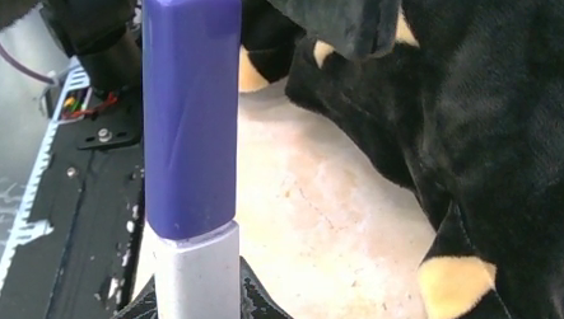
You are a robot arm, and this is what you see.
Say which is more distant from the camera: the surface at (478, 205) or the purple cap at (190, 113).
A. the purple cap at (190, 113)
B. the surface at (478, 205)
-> B
